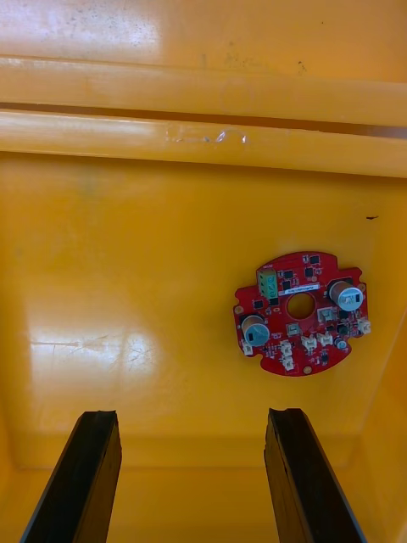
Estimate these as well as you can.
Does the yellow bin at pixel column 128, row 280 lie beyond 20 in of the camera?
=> No
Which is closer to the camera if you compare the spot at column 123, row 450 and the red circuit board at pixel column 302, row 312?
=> the red circuit board at pixel column 302, row 312
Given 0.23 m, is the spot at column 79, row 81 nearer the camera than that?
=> Yes
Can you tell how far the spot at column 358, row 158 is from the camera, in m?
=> It's 0.134 m away.
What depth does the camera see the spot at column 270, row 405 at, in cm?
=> It's 27.4 cm away.
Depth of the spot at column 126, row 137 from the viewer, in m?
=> I'd say 0.127 m.
